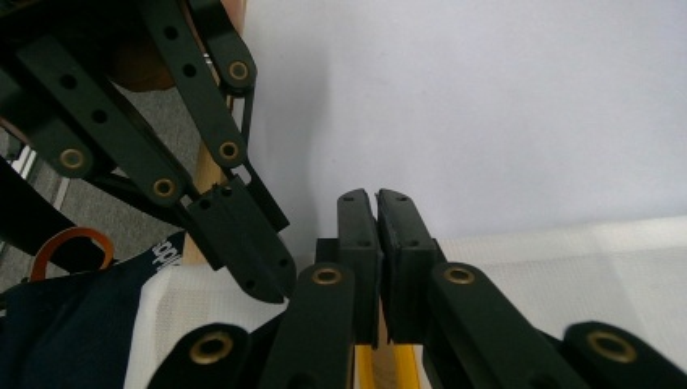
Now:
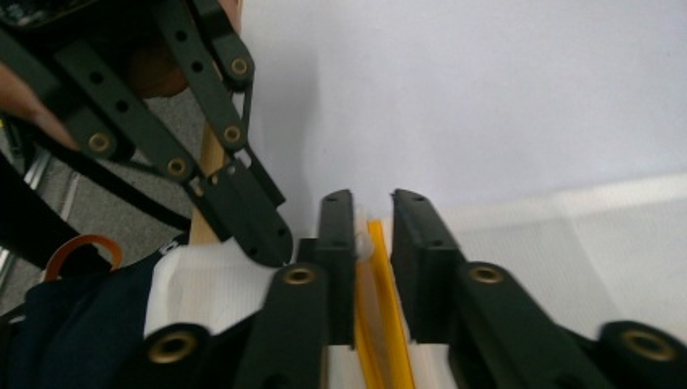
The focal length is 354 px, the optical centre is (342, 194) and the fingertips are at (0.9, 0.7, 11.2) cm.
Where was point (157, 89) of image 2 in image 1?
[150, 85]
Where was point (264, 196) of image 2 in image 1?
[264, 220]
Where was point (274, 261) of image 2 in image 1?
[274, 296]
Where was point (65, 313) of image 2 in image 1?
[50, 317]
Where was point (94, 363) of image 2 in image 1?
[78, 377]
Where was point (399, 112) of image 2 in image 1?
[417, 120]
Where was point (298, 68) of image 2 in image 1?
[307, 65]
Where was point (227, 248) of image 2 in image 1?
[222, 274]
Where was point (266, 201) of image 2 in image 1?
[266, 226]
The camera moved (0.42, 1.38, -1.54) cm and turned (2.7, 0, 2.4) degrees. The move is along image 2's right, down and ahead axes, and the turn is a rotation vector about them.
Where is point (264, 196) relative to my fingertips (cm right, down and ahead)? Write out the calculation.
In image 1: (264, 220)
Lens distortion: small
Corrected for the turn = (264, 220) rotated by (-2.7, 0, -2.4) degrees = (265, 240)
Shift in y = 240 - 196 = 44 px
Pixels from centre = 240 - 194 = 46 px
Depth = (focal length * move down - pixels from centre * move ahead) / shift = (354 * 1.38 - 46 * (-1.54)) / 44 = (488.52 - (-70.84)) / 44 = 559.36 / 44 = 12.7 cm
Right of the camera = (x - centre x) * depth / focal length = (264 - 342) * 12.7 / 354 = -2.8 cm
Down from the camera = (y - centre y) * depth / focal length = (196 - 194) * 12.7 / 354 = 0.1 cm
From the fingertips = (right, down, depth) - fingertips = (-2.8, 0.1, 12.7) - (0.9, 0.7, 11.2) = (-3.7, -0.6, 1.5) cm
Between the fingers? no
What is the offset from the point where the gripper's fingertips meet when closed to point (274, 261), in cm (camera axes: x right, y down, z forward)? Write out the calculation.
In image 1: (274, 296)
Lens distortion: small
Corrected for the turn = (274, 296) rotated by (-2.7, 0, -2.4) degrees = (278, 317)
Shift in y = 317 - 261 = 56 px
Pixels from centre = 317 - 194 = 123 px
Depth = (focal length * move down - pixels from centre * move ahead) / shift = (354 * 1.38 - 123 * (-1.54)) / 56 = (488.52 - (-189.42)) / 56 = 677.94 / 56 = 12.1 cm
Right of the camera = (x - centre x) * depth / focal length = (274 - 342) * 12.1 / 354 = -2.3 cm
Down from the camera = (y - centre y) * depth / focal length = (261 - 194) * 12.1 / 354 = 2.3 cm
From the fingertips = (right, down, depth) - fingertips = (-2.3, 2.3, 12.1) - (0.9, 0.7, 11.2) = (-3.2, 1.6, 0.9) cm
Between the fingers? no
